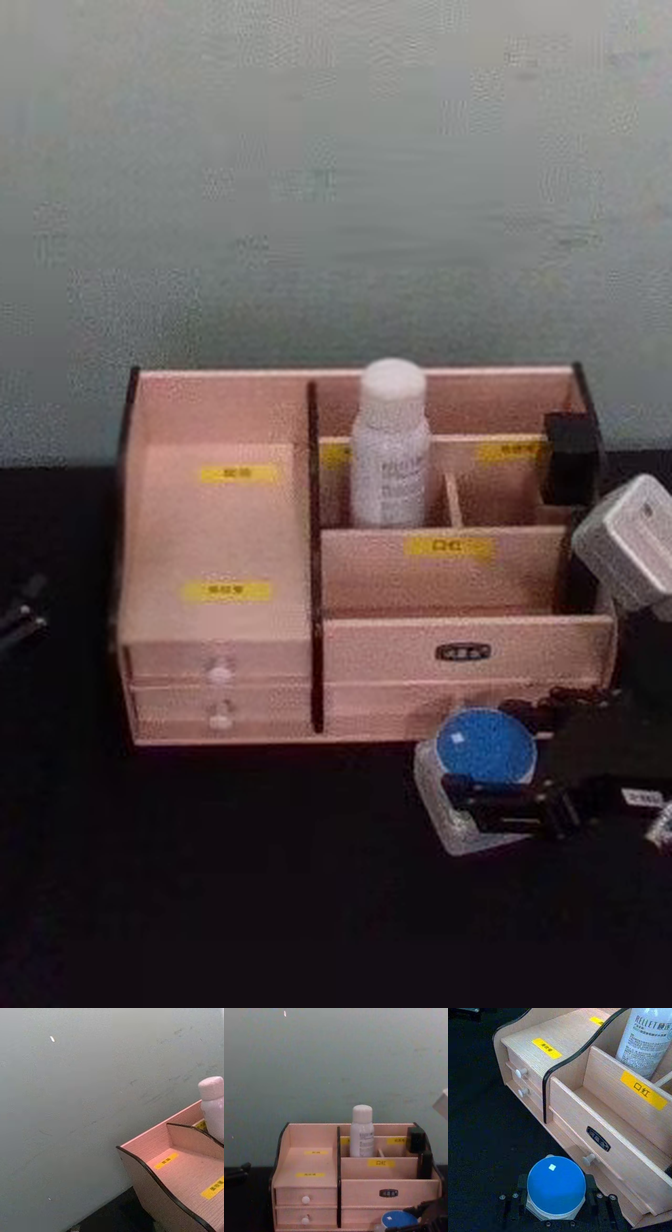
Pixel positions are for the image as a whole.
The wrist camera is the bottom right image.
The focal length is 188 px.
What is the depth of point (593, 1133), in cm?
18.4
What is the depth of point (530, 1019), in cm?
26.3
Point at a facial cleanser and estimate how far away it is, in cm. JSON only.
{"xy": [650, 1036], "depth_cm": 16.2}
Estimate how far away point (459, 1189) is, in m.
0.221
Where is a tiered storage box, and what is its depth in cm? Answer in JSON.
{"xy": [610, 1130], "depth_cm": 16.2}
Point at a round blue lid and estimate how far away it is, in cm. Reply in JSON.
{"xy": [555, 1183], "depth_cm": 17.1}
